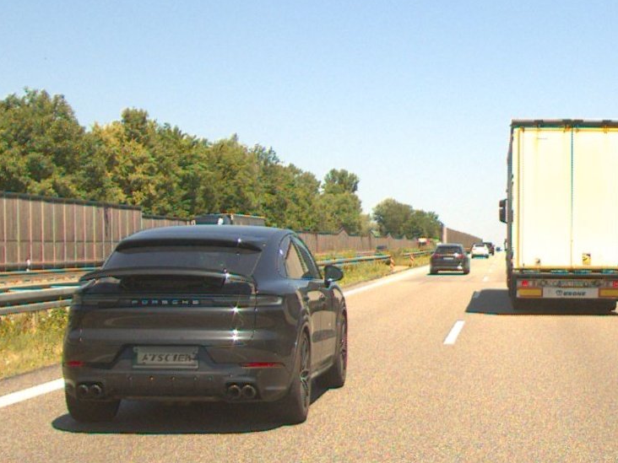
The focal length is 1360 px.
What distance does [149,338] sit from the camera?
9.16 metres

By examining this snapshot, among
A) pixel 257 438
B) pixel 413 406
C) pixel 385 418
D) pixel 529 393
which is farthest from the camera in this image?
pixel 529 393

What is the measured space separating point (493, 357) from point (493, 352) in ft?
3.03

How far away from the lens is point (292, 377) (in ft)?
37.1

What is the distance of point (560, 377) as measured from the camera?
1541 cm

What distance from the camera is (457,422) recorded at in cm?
1160

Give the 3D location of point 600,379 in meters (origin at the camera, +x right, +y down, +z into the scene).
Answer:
(3.28, 1.59, 15.10)

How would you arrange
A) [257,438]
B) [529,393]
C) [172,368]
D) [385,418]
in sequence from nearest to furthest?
[172,368], [257,438], [385,418], [529,393]

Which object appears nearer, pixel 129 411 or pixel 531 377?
pixel 129 411

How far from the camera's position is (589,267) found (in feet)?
90.0

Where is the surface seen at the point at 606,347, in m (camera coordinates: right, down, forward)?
(4.33, 1.63, 19.56)

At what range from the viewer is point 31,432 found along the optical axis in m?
9.40

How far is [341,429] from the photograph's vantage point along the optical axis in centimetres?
1132

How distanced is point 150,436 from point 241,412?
1.94 metres

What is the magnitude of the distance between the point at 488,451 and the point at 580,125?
724 inches

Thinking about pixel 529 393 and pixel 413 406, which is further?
pixel 529 393

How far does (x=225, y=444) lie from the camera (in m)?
9.72

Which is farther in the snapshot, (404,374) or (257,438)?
(404,374)

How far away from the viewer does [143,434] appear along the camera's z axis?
9.40 metres

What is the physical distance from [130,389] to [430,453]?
223 centimetres

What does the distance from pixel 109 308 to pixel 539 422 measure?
4.19m

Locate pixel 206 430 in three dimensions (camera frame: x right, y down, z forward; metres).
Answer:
(-0.70, 1.32, 9.65)

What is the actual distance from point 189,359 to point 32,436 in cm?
163
